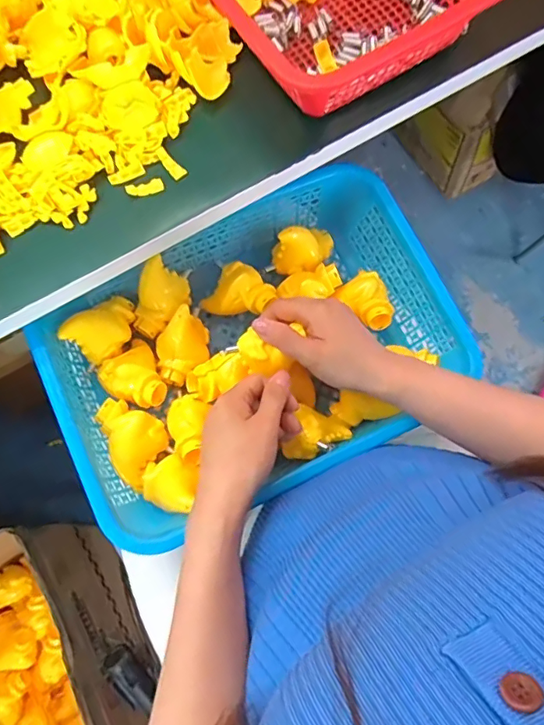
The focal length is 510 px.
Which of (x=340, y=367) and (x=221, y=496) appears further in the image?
(x=340, y=367)

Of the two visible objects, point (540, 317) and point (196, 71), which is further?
point (540, 317)

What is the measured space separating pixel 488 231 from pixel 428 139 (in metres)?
0.266

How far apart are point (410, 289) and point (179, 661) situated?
0.381m

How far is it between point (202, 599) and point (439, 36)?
0.479 m

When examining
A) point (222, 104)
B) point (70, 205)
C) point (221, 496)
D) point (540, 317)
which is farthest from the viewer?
point (540, 317)

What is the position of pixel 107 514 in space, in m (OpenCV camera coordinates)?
(-0.126, 0.117, 0.391)

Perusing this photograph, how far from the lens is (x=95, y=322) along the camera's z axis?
0.465 meters

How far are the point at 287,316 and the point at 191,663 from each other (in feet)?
0.882

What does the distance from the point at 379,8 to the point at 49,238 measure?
0.362 m

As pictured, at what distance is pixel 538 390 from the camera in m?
1.135

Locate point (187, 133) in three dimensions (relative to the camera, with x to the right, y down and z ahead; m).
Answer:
(-0.073, -0.197, 0.440)

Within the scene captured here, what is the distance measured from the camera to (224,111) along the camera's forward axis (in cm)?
45.3

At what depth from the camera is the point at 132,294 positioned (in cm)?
50.5

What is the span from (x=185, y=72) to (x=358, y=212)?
212mm

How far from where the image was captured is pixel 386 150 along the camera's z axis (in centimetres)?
133.8

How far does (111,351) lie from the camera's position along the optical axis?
1.563 ft

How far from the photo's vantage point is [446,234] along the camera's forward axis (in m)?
1.263

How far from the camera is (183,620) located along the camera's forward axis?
344mm

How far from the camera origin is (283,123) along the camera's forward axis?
45.1 cm

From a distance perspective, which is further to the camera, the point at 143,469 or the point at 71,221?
the point at 143,469

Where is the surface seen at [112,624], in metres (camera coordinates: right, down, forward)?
(-0.228, 0.375, 0.730)

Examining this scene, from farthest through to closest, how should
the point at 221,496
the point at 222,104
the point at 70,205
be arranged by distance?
the point at 222,104
the point at 70,205
the point at 221,496
